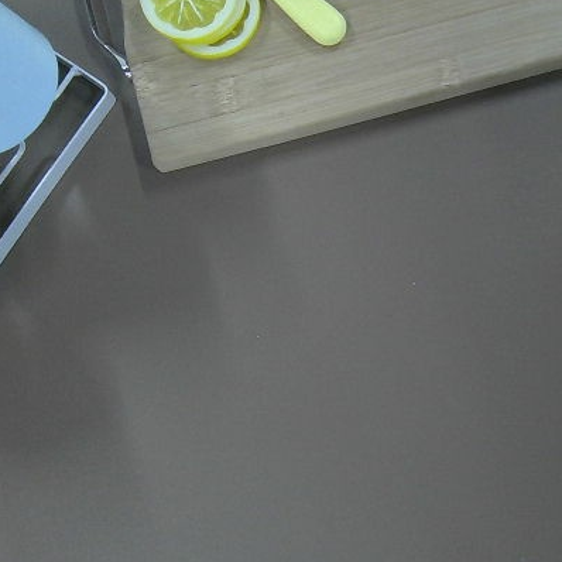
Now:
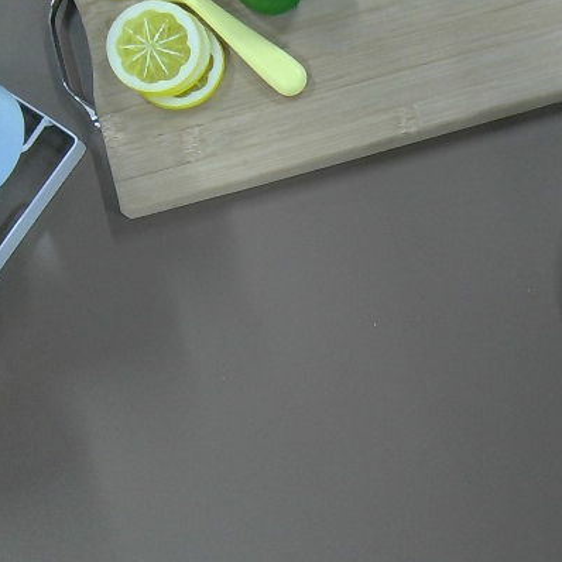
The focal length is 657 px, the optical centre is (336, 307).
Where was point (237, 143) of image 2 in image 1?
[274, 94]
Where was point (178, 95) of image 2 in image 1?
[213, 43]
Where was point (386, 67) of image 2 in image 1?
[428, 16]
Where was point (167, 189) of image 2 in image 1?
[201, 142]
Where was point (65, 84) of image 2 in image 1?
[95, 32]
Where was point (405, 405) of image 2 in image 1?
[444, 368]
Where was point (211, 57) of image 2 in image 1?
[247, 4]
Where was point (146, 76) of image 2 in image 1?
[180, 23]
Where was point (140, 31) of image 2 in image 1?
out of view
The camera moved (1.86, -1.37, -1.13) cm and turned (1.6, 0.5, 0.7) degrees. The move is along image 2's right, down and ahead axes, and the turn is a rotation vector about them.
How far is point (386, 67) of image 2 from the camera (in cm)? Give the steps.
In image 1: (428, 16)
Lens distortion: small
With the camera's turn undone = (428, 16) rotated by (-1.6, -0.5, -0.7) degrees = (418, 37)
Shift in x = 418 − 386 = 32 px
Pixels from centre = 418 − 336 = 82 px
Depth = (focal length × move right − pixels from centre × move ahead) / shift = (657 × 1.86 − 82 × (-1.13)) / 32 = (1222.02 − (-92.66)) / 32 = 1314.68 / 32 = 41.1 cm
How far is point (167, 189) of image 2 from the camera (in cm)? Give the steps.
In image 1: (201, 142)
Lens distortion: small
With the camera's turn undone = (201, 142) rotated by (-1.6, -0.5, -0.7) degrees = (194, 163)
Shift in x = 194 − 167 = 27 px
Pixels from centre = 194 − 336 = -142 px
Depth = (focal length × move right − pixels from centre × move ahead) / shift = (657 × 1.86 − (-142) × (-1.13)) / 27 = (1222.02 − 160.46) / 27 = 1061.56 / 27 = 39.3 cm
